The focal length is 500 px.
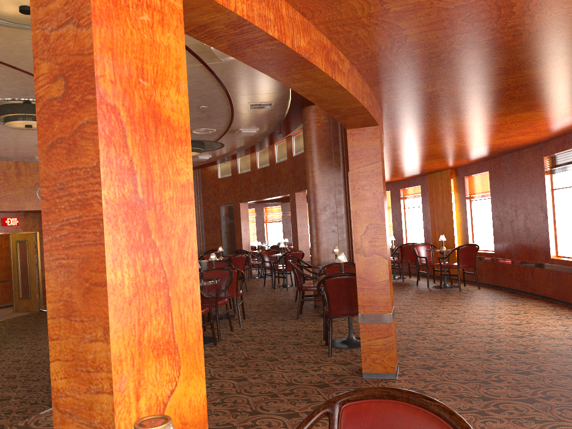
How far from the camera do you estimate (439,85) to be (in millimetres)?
3668

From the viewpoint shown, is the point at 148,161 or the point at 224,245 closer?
the point at 148,161

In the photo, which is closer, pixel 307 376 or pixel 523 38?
pixel 523 38

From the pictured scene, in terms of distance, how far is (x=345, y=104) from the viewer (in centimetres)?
325

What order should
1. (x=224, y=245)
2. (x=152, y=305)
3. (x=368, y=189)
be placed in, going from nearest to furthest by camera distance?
(x=152, y=305) < (x=368, y=189) < (x=224, y=245)

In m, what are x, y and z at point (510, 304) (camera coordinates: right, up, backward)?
(3.18, -1.17, -7.03)

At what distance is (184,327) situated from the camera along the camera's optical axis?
146cm

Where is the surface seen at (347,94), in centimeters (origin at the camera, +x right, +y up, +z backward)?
(37, 77, -299)

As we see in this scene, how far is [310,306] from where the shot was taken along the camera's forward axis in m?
7.95

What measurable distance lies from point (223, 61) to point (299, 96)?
1.91 meters

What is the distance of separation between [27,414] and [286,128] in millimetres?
6315

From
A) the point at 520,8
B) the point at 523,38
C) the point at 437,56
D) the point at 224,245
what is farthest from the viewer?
the point at 224,245

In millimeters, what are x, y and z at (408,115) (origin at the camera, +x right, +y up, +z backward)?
(1139, 990, -4623)

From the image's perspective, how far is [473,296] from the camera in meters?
7.93

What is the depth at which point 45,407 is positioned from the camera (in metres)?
5.06

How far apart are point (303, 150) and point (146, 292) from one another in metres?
9.26

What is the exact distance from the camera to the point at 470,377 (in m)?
3.90

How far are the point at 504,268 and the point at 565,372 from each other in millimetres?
4749

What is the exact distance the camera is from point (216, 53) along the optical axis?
5.17 metres

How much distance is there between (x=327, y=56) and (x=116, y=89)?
154 centimetres

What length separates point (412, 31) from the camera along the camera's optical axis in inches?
102

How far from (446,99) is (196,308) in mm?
3314

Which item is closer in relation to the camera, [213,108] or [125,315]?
[125,315]
